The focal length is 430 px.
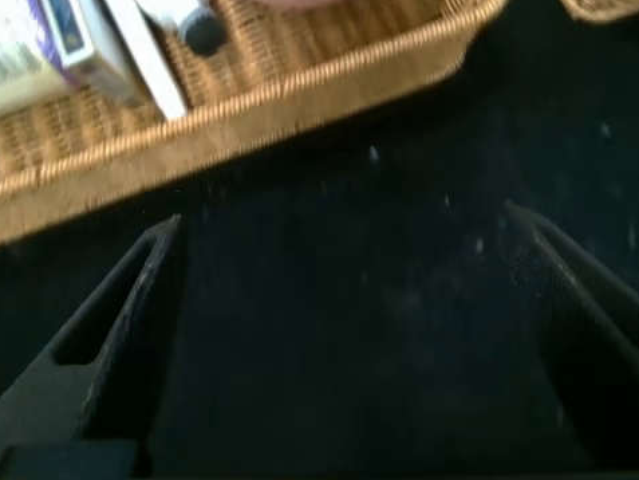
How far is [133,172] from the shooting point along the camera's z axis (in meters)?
0.25

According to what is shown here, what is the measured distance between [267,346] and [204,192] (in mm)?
107

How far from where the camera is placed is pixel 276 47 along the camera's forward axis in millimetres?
289

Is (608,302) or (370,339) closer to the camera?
(608,302)

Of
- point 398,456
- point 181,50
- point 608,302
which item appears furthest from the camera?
point 181,50

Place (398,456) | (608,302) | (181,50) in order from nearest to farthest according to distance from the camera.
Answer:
1. (608,302)
2. (398,456)
3. (181,50)

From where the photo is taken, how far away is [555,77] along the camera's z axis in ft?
0.98

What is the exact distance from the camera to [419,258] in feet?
0.92

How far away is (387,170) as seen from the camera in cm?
28.7

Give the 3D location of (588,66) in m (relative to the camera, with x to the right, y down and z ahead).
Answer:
(0.186, -0.120, 0.300)

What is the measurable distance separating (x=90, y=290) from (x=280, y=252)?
0.406ft

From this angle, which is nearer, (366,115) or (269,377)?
(269,377)

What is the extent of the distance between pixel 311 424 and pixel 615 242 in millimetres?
227

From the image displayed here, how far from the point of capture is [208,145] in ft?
0.84

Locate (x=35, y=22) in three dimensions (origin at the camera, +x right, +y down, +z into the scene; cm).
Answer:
(-14.8, -11.4, 21.9)

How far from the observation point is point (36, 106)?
10.94 inches

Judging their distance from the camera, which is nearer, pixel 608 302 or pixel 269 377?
pixel 608 302

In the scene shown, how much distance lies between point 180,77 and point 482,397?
0.28 m

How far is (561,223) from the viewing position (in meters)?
0.28

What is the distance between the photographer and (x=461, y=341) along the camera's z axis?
10.72 inches

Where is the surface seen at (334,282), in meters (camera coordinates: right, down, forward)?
(0.009, 0.027, 0.276)

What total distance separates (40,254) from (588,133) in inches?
14.60
